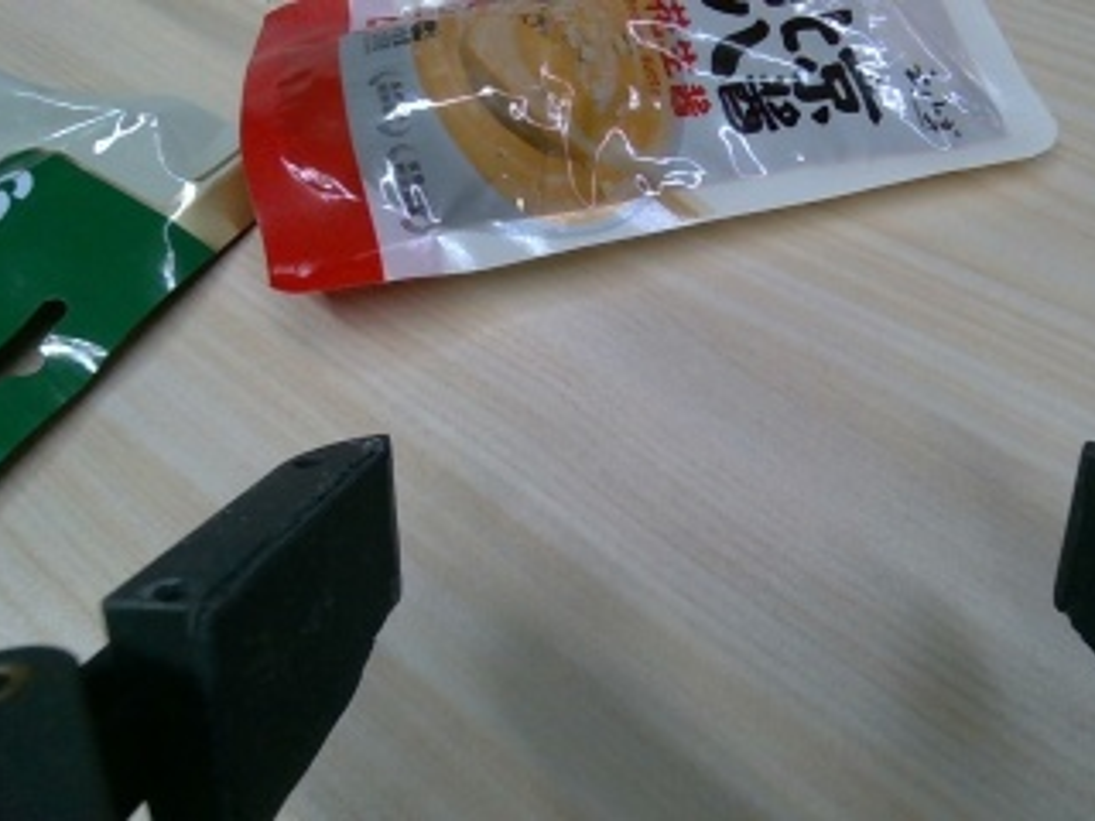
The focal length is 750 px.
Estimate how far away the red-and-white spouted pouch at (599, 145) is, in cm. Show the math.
Real span ≈ 16.6 cm
Opposite edges: (244, 145), (1048, 145)
Span in pixels = 1048 − 244 = 804 px
Depth = focal length × real span ÷ span in pixels = 750 × 16.6 ÷ 804 = 15.5 cm
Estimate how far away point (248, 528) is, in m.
0.065
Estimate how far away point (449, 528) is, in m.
0.122
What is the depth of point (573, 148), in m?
0.146
